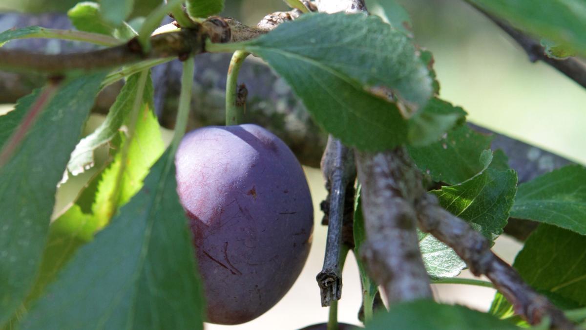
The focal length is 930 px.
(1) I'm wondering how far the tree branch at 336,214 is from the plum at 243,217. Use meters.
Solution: 0.026
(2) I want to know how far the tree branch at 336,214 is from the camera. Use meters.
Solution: 0.217
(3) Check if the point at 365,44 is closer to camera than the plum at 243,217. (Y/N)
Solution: Y
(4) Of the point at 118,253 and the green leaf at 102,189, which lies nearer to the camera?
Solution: point at 118,253
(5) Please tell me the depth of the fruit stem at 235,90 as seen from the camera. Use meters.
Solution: 0.226
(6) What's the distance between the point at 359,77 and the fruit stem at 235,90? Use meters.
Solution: 0.065
